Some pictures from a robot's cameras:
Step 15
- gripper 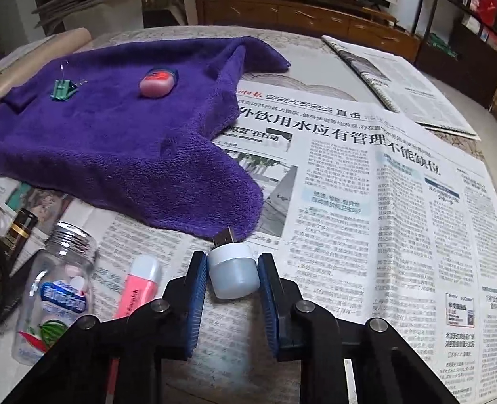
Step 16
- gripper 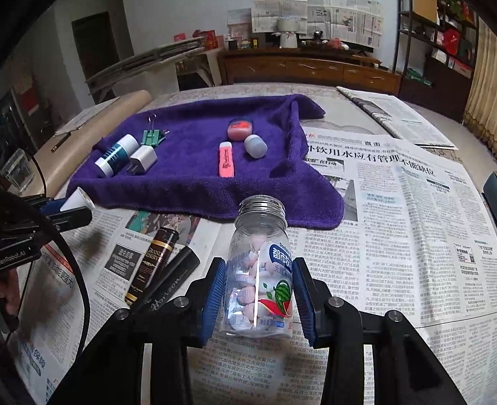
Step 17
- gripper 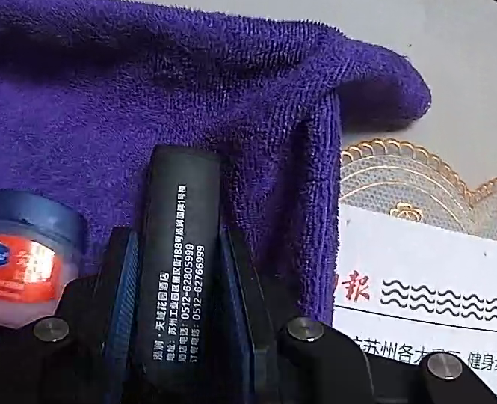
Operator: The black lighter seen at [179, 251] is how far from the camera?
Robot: Approximately 11.8 centimeters
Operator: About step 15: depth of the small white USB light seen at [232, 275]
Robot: Approximately 10.7 centimeters
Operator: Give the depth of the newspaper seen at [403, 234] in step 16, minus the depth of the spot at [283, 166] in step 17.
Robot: 2.9 centimeters
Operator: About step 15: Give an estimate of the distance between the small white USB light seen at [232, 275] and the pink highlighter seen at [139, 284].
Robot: Approximately 4.8 centimeters
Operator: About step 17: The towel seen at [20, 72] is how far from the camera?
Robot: Approximately 13.6 centimeters
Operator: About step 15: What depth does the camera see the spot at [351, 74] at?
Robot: Approximately 28.3 centimeters
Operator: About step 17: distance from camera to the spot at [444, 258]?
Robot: Approximately 15.5 centimeters
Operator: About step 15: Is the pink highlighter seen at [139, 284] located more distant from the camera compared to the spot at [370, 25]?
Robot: Nope
